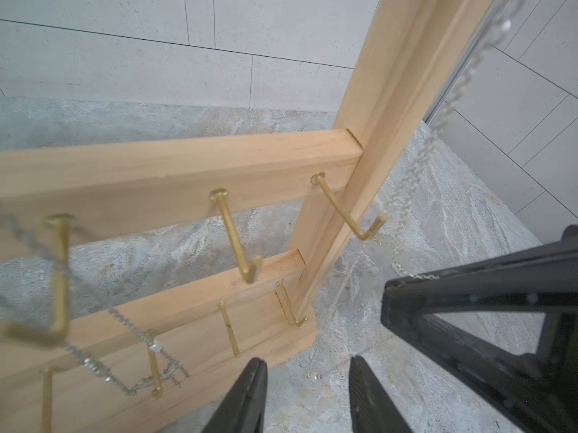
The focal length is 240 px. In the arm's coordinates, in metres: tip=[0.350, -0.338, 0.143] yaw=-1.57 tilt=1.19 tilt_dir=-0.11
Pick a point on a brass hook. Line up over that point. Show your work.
Brass hook: at (319, 178)
Spot straight below the gripper: (266, 406)
Offset right in the picture ≈ -0.006 m, ignoring height (the point only appears right of the landing spot because of the viewpoint)
Offset up in the picture ≈ 0.053 m
Picture right, in the arm's axes = (cos(yaw), sin(yaw)) = (cos(-1.57), sin(-1.57)) = (0.001, -1.000)
Picture up, in the arm's axes = (-sin(yaw), cos(yaw)) = (1.000, 0.001)
Move = offset right × picture right + offset up × picture up = -0.006 × (0.001, -1.000) + 0.053 × (1.000, 0.001) = (0.053, 0.006) m
New position = tip + move = (0.350, -0.338) + (0.053, 0.006) = (0.403, -0.332) m
Length of the move = √(0.053² + 0.006²) = 0.053 m
Lined up already (within 0.02 m)? 0.053 ≥ 0.02, so no
